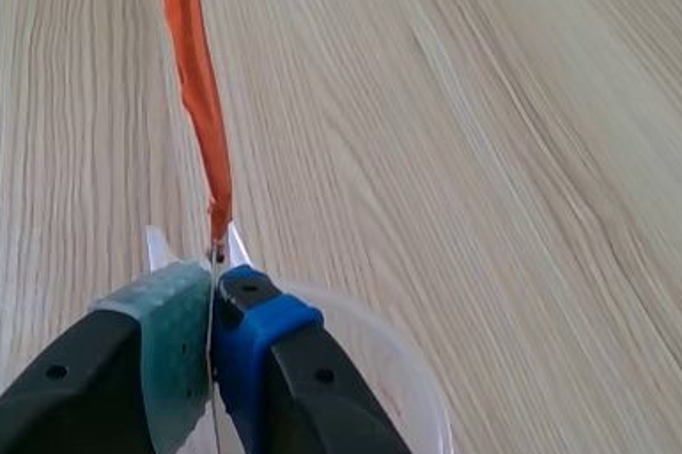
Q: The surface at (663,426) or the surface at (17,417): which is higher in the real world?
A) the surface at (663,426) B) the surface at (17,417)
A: B)
